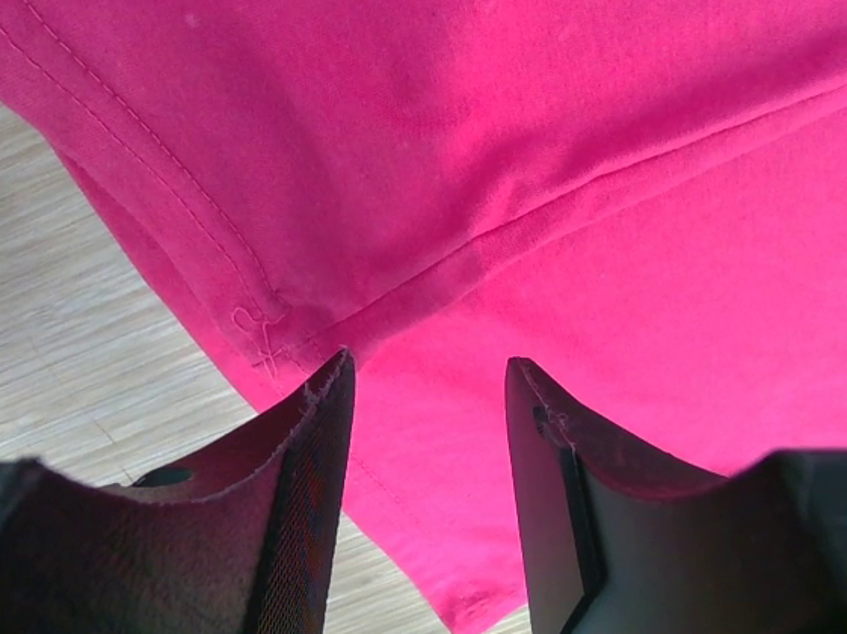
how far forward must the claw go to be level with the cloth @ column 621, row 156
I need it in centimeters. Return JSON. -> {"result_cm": 4.5}
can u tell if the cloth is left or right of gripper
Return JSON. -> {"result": "right"}
